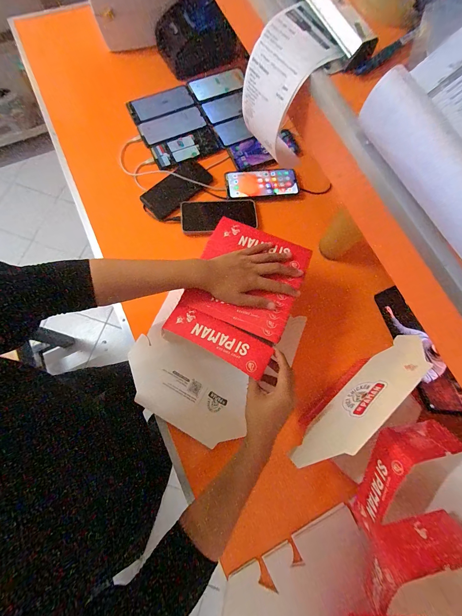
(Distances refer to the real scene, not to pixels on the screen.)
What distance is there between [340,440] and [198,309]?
0.920 feet

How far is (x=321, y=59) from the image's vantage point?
0.270 metres

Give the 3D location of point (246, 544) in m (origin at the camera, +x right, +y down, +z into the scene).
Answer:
(0.028, 0.423, 0.471)

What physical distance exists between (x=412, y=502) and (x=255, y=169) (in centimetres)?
72.3

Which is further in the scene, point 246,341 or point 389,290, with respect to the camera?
point 389,290

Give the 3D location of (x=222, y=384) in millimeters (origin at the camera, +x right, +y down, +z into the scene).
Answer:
(-17, 148, 508)

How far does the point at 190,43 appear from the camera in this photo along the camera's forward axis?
707mm

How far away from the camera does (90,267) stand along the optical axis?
376mm

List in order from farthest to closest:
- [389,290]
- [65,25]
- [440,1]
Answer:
1. [65,25]
2. [389,290]
3. [440,1]

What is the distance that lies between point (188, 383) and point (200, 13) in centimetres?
88.5

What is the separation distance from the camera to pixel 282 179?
626 mm

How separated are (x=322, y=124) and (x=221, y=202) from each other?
335mm

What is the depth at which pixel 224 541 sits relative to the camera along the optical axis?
348mm

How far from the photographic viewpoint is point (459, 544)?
326 mm

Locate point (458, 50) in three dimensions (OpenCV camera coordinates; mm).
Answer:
(174, -197, 201)

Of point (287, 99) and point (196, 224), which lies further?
point (196, 224)

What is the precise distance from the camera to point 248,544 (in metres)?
0.470

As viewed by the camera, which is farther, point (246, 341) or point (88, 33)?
point (88, 33)

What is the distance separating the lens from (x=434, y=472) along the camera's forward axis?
411mm

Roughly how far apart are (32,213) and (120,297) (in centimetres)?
181.9

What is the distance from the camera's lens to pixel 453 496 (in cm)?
39.4

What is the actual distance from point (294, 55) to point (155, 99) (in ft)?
1.825

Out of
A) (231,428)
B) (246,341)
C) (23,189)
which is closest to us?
(246,341)
